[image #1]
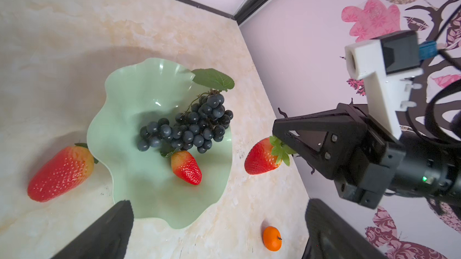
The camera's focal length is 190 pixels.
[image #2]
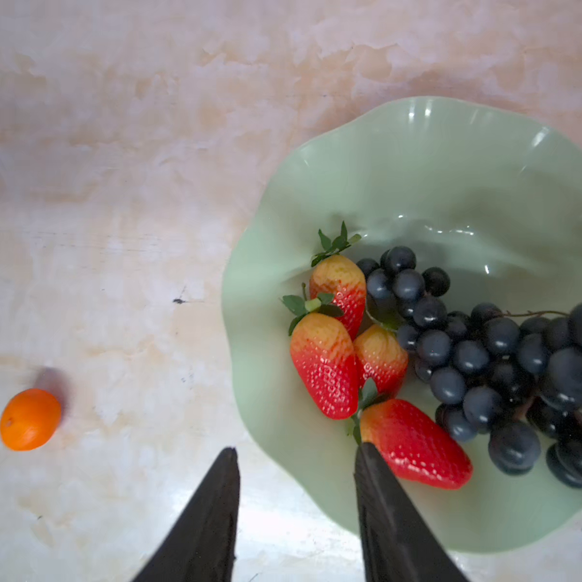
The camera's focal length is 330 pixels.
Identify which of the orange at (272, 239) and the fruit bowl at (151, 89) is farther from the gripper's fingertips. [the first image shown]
orange
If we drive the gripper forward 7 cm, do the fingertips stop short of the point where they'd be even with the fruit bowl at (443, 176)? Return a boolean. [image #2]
True
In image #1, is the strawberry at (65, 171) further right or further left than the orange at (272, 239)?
left
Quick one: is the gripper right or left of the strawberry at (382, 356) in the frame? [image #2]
left
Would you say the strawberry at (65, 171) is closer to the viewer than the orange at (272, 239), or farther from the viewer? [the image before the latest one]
closer
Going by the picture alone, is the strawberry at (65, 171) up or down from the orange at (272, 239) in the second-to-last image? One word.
up
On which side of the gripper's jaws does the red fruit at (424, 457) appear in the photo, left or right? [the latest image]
right
